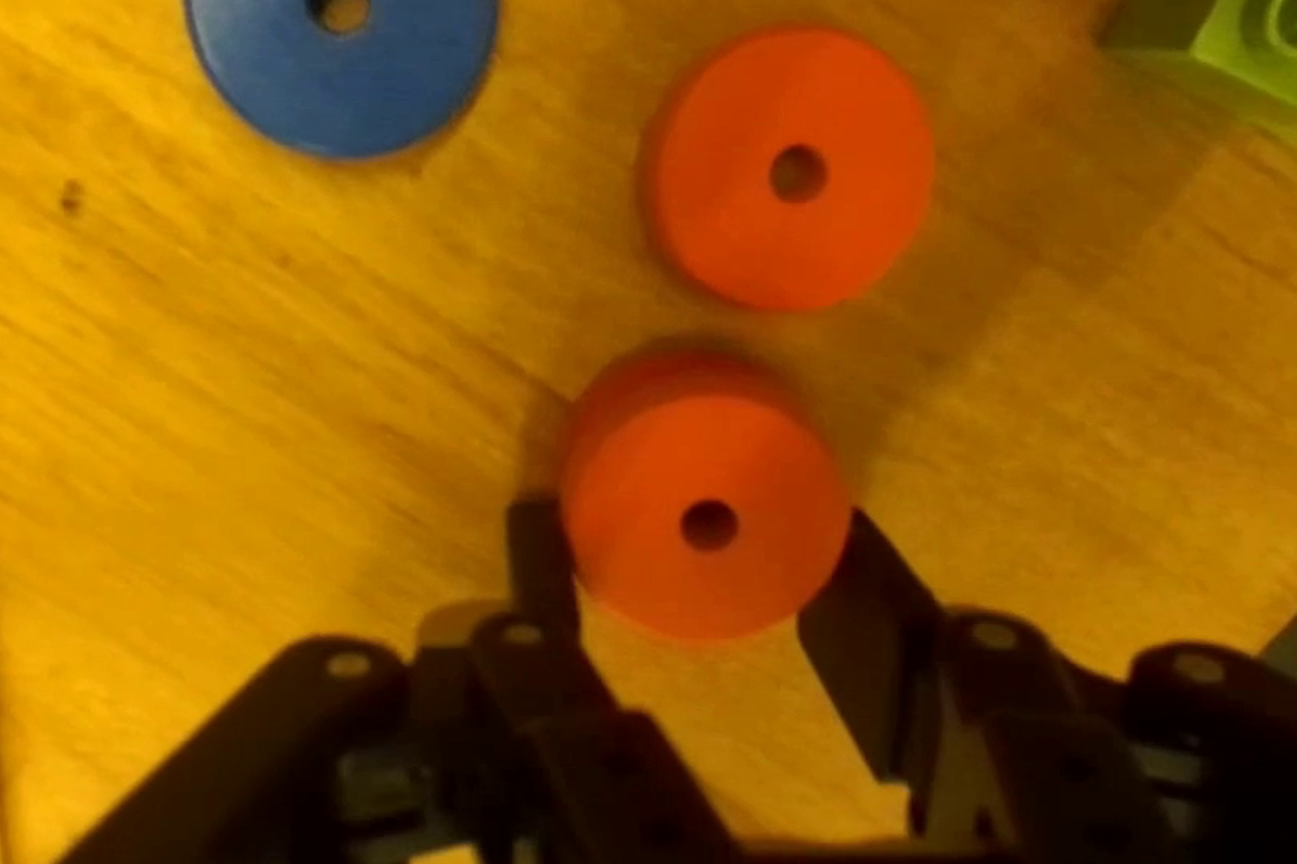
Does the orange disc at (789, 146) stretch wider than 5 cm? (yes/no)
no
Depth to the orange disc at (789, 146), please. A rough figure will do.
15 cm
